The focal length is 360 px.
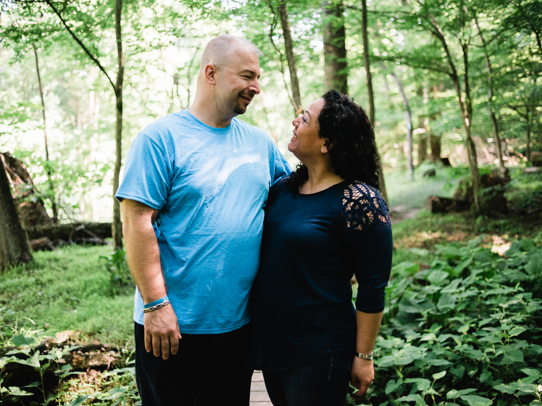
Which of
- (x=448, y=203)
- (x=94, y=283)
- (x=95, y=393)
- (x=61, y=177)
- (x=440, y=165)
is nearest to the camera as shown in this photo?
(x=95, y=393)

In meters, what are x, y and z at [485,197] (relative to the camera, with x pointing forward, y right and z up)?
(7.60, 4.45, 0.11)

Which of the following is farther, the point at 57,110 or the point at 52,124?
the point at 57,110

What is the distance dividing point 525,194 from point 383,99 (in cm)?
944

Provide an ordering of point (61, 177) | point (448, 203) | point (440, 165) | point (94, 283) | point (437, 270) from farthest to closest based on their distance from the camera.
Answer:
1. point (440, 165)
2. point (448, 203)
3. point (61, 177)
4. point (94, 283)
5. point (437, 270)

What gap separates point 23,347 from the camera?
248 cm

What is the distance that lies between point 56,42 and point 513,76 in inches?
318

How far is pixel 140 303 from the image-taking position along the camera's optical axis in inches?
62.8

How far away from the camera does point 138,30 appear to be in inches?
202

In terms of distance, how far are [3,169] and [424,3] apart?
22.2ft

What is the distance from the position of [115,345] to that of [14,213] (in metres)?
2.75

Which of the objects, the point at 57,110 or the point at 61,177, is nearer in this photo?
the point at 61,177

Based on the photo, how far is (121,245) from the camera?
20.4ft

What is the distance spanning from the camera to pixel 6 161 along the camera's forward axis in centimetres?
657

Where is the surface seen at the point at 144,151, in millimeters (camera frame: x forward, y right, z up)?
(1495, -532, 217)

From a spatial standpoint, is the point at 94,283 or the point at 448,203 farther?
the point at 448,203

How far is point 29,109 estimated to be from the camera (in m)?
6.26

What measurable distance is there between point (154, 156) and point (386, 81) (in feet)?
58.2

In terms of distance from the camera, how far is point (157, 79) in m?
10.9

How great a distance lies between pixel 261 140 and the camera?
196 cm

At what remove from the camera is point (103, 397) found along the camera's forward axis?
8.14 feet

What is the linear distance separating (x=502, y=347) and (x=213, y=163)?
8.14 ft

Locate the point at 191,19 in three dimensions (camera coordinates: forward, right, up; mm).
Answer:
(6049, -1353, 3119)
